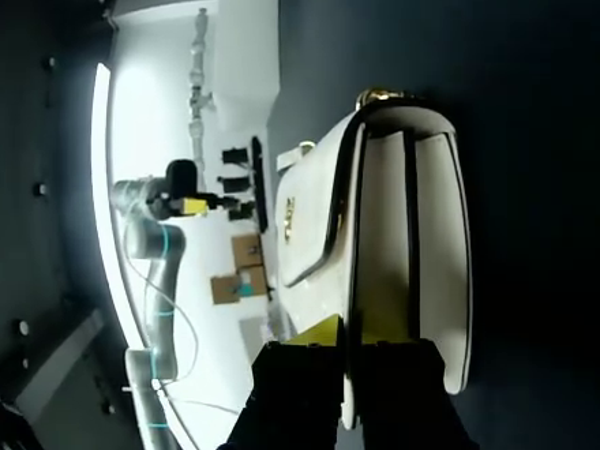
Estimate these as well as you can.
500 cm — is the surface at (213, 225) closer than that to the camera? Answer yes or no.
Yes.
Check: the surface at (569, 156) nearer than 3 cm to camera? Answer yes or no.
No.
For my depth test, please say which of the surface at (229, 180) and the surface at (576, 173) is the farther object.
The surface at (229, 180).
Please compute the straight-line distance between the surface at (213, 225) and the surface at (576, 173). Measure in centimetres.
About 304.8 cm.
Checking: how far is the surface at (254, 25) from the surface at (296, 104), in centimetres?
About 29.3 cm.
